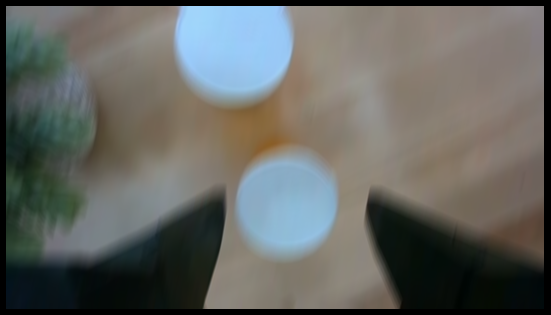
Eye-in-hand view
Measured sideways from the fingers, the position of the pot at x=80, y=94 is 0.109 meters left.
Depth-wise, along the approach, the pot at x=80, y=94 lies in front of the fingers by 0.042 meters.
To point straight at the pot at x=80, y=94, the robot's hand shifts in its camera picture up.
